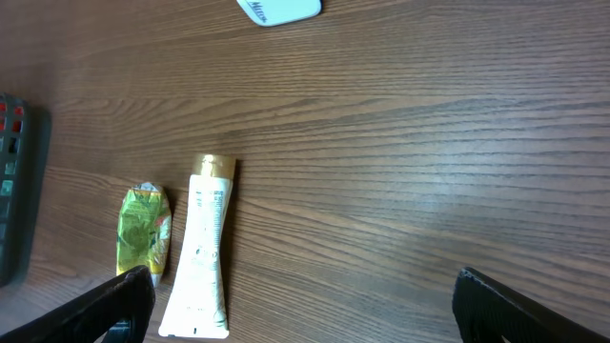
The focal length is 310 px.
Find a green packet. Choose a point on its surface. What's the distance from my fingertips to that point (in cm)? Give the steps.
Where the fingertips would meet: pixel (301, 283), depth ≈ 9.5 cm
Green packet: pixel (145, 215), depth ≈ 37.6 cm
Forward = object depth − fingertip depth = 37.6 − 9.5 = 28.1 cm
Right of the fingertips ≈ -19.2 cm
Down from the fingertips ≈ 2.1 cm
Distance = √(forward² + right² + down²) = √(28.1² + (-19.2)² + 2.1²) = 34.1 cm
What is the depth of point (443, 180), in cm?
27.7
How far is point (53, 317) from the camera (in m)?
0.063
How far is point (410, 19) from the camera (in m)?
0.305
